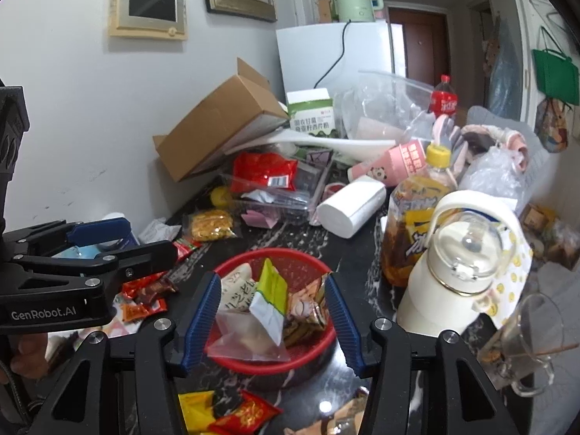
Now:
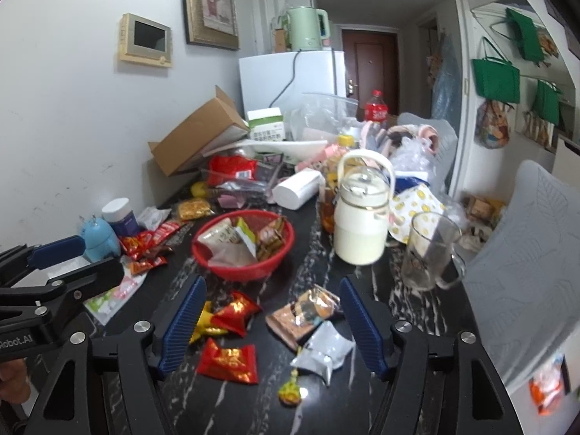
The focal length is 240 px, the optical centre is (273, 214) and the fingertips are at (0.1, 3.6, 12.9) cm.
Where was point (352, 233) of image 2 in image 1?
[437, 325]
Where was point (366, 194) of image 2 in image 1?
[475, 277]
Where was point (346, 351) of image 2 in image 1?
out of view
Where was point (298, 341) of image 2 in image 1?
out of view
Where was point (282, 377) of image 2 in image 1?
out of view
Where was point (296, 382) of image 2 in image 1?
out of view
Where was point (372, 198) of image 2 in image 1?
[479, 282]
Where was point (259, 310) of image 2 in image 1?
[278, 413]
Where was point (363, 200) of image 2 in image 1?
[467, 285]
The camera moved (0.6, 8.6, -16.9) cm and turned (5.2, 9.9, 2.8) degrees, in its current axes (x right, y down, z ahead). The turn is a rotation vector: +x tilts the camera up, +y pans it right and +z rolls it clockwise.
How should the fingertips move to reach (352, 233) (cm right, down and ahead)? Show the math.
In image 1: (437, 325)
Lens distortion: too large to triangulate
Depth ≈ 36.6 cm
Right of the camera ≈ 12.7 cm
Down from the camera ≈ 3.1 cm
Offset = (right, down, depth) - fingertips = (12.7, 3.1, 36.6) - (0.1, 3.6, 12.9) = (12.6, -0.5, 23.7) cm
If I closed now, would that point be between the fingertips? no
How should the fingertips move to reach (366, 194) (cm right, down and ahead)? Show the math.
In image 1: (475, 277)
Lens distortion: too large to triangulate
Depth ≈ 32.9 cm
Right of the camera ≈ 13.6 cm
Down from the camera ≈ -2.9 cm
Offset = (right, down, depth) - fingertips = (13.6, -2.9, 32.9) - (0.1, 3.6, 12.9) = (13.5, -6.5, 20.0) cm
If I closed now, would that point be between the fingertips? no
